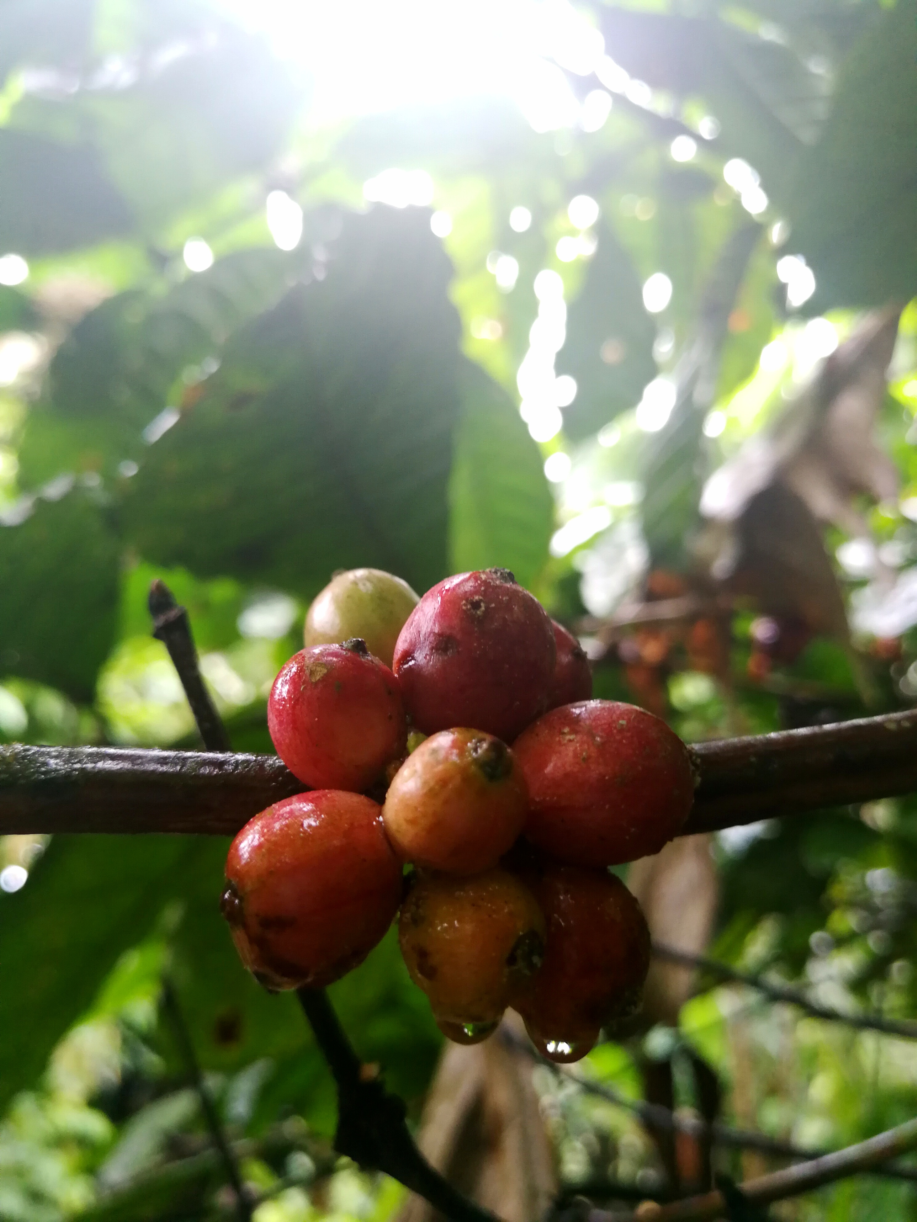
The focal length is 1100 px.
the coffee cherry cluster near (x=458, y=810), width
It's about 0.034m across.
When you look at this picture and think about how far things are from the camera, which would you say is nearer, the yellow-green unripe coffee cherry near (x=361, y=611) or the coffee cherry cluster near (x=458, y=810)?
The coffee cherry cluster, it seems.
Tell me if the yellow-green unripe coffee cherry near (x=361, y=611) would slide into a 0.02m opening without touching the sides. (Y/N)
Y
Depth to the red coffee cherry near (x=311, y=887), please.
That's 0.076m.
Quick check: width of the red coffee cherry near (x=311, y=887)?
I'd put it at 0.012m.
